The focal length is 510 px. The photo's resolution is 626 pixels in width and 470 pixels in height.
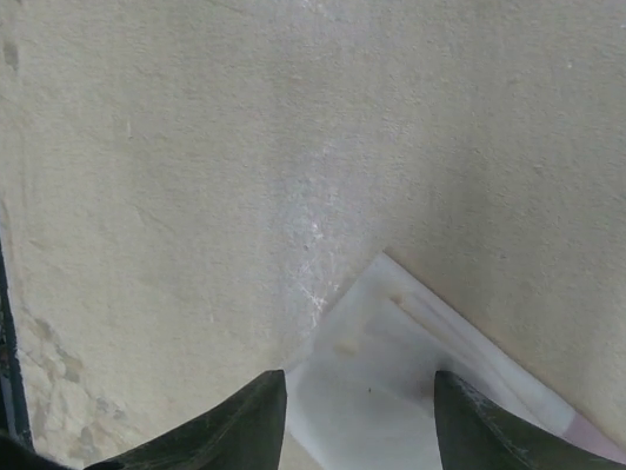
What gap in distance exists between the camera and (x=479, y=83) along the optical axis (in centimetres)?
13.5

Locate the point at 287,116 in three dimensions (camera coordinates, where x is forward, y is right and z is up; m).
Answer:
(0.156, -0.007, 0.035)

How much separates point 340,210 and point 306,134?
25mm

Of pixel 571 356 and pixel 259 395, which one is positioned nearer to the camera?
pixel 259 395

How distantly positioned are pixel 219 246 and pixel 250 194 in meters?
0.02

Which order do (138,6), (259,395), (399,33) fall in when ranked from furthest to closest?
(138,6), (399,33), (259,395)

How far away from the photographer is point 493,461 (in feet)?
0.26

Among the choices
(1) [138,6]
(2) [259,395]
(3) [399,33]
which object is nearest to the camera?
(2) [259,395]

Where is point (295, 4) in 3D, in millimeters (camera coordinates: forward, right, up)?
(147, -4, 65)

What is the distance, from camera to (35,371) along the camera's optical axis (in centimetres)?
21.9

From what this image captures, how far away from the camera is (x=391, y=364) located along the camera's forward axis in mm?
162

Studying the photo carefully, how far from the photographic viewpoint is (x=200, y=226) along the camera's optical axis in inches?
6.90

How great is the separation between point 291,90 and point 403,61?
0.112ft

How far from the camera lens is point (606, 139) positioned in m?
0.13

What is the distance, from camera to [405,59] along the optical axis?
0.14 m

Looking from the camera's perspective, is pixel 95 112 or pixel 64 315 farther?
pixel 64 315

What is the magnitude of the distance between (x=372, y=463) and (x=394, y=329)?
52 millimetres

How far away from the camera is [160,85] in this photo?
0.553ft

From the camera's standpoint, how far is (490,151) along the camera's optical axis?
137 mm

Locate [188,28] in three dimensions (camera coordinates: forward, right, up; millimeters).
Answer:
(161, -37, 62)

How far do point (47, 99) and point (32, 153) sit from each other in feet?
0.07

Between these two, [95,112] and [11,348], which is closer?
[95,112]

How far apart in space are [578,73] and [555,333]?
7.2 cm
